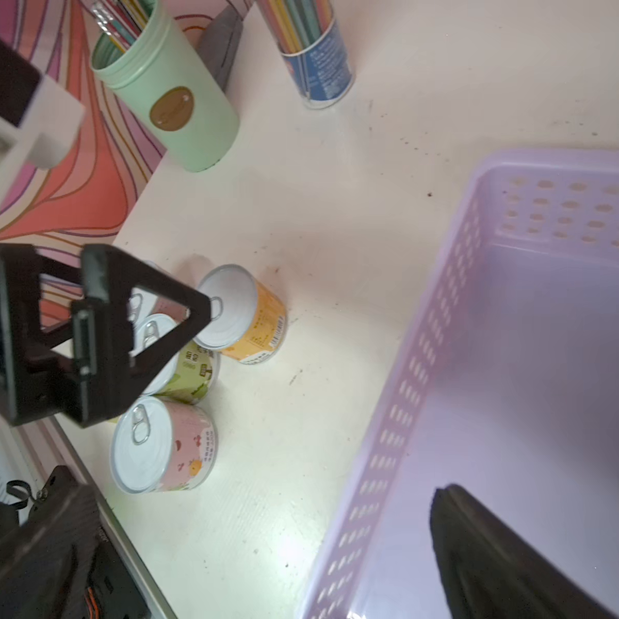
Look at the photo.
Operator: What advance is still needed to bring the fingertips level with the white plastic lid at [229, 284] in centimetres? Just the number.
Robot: 23
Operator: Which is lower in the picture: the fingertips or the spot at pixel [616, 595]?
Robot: the spot at pixel [616, 595]
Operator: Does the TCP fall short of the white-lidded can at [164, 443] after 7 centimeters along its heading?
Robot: yes
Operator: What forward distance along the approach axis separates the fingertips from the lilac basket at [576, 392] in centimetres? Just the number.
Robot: 12
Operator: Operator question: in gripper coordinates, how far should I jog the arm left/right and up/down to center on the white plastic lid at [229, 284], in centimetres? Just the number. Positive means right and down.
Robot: (-4, +4)
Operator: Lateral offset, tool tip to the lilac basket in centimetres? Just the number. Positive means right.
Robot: +20
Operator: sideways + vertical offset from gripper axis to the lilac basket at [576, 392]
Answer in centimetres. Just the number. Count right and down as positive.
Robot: (+20, +6)
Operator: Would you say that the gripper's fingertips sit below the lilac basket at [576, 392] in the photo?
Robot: yes
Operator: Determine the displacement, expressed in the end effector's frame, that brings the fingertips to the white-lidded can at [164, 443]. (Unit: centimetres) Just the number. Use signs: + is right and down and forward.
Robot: (-9, +14, +15)
